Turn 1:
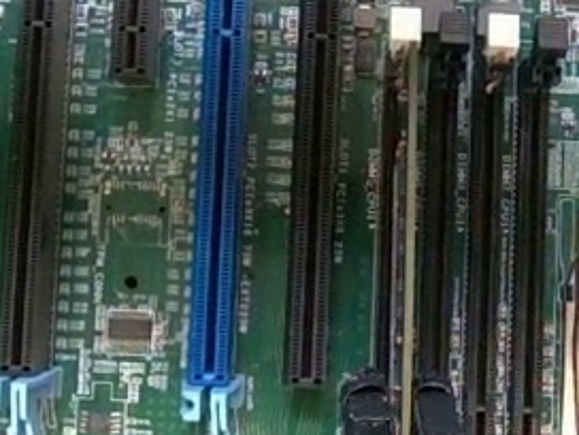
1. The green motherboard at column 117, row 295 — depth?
The depth is 19.0 cm.
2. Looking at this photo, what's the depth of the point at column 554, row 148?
It's roughly 18.7 cm from the lens.
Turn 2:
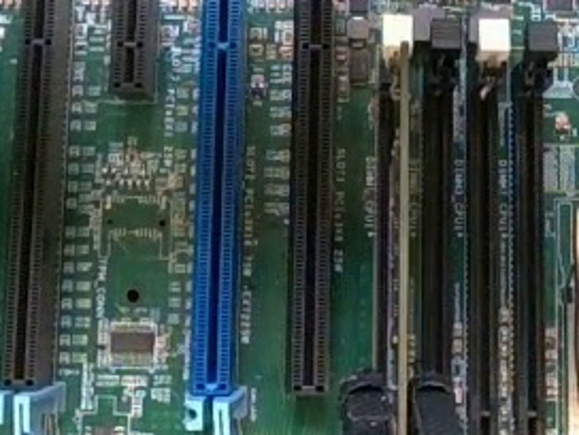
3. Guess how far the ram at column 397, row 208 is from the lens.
About 18.7 cm from the camera.
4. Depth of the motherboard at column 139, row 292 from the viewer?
19.1 cm, roughly.
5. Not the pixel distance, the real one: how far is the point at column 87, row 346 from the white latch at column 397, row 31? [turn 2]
About 9.7 cm, straight-line.
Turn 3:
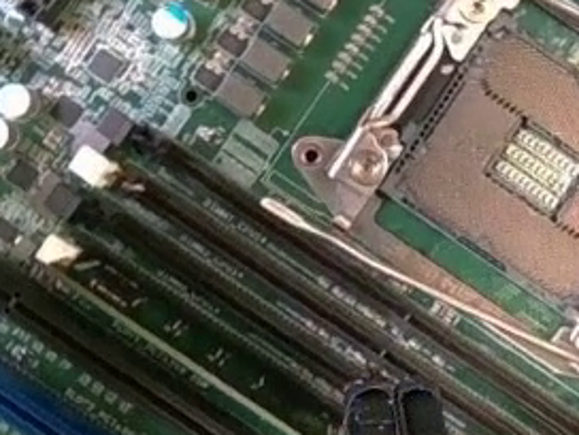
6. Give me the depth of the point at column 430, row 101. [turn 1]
Close to 18.6 cm.
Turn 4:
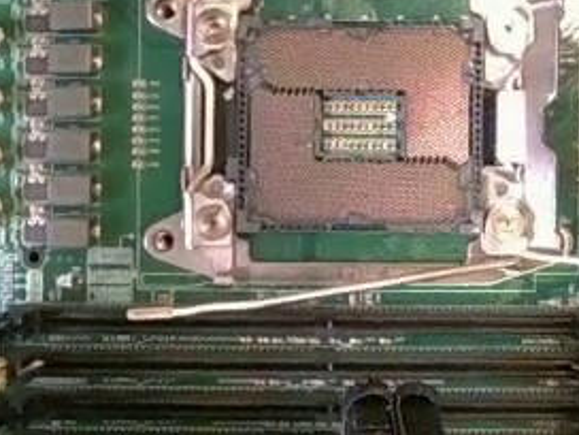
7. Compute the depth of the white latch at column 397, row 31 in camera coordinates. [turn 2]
About 17.4 cm.
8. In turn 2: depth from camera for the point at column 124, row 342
19.1 cm or so.
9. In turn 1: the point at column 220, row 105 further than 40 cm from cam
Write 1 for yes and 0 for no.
0
